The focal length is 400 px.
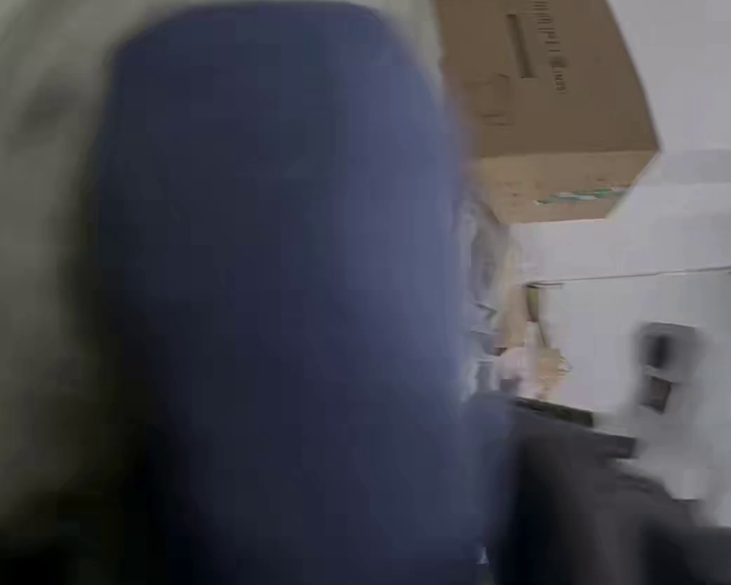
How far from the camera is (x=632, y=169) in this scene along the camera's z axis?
0.778 metres

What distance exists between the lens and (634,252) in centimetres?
275.4

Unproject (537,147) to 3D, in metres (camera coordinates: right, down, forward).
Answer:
(0.374, -0.303, 0.765)

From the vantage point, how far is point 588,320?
2.876 metres

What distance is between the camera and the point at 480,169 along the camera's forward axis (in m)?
0.845

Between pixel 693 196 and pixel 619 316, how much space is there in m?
1.106

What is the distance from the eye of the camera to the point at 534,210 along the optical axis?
3.651 ft

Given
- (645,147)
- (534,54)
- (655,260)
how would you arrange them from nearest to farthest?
(645,147)
(534,54)
(655,260)

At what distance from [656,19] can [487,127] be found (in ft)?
2.926

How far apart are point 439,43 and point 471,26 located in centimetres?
10.2

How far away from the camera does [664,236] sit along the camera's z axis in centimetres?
268.6

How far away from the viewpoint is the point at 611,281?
9.368 ft

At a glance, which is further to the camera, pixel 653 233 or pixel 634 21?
pixel 653 233

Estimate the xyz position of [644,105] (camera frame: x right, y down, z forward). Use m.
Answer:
(0.643, -0.402, 0.691)

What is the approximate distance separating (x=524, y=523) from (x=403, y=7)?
1.532ft

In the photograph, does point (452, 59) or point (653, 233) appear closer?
point (452, 59)

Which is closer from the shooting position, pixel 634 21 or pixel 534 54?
pixel 534 54

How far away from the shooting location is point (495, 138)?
0.794 metres

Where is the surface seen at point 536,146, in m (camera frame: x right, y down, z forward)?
(0.371, -0.305, 0.766)

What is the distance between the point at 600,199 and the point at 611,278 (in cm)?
229.7

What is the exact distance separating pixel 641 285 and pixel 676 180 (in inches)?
38.86

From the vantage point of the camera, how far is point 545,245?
114.08 inches

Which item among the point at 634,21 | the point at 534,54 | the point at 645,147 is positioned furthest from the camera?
the point at 634,21
